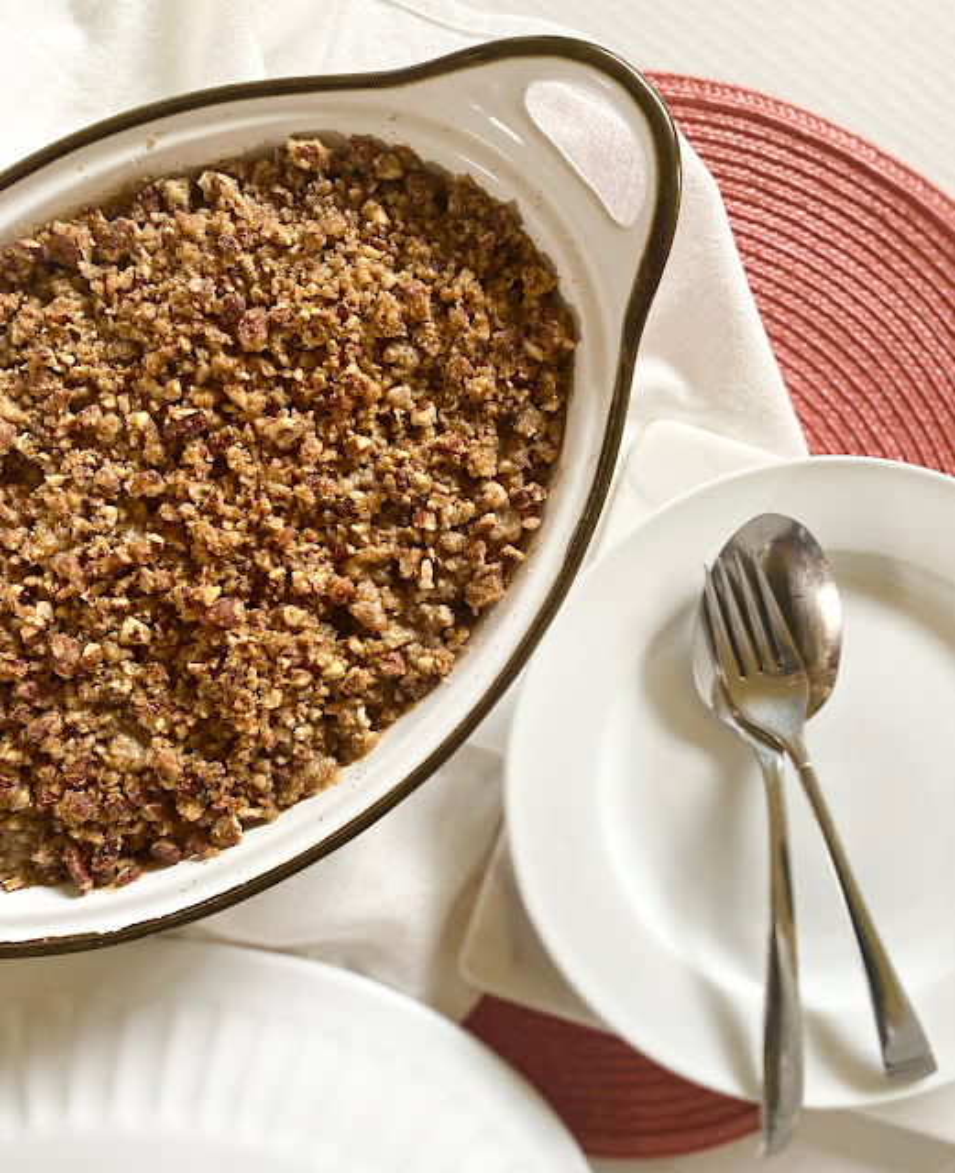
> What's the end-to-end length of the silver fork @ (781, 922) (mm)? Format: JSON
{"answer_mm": 173}
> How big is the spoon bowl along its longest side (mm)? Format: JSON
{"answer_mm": 60}
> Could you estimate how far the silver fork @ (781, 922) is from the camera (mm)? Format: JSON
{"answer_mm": 544}
